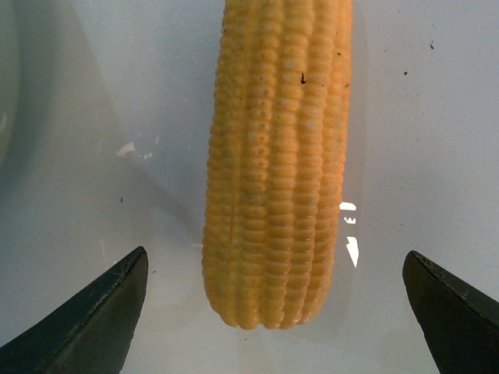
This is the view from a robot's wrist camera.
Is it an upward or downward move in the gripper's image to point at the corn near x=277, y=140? Up.
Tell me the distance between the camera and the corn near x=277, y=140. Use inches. Roughly 3.7 in.
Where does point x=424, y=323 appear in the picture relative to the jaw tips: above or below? Below.
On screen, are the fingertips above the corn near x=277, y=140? No.
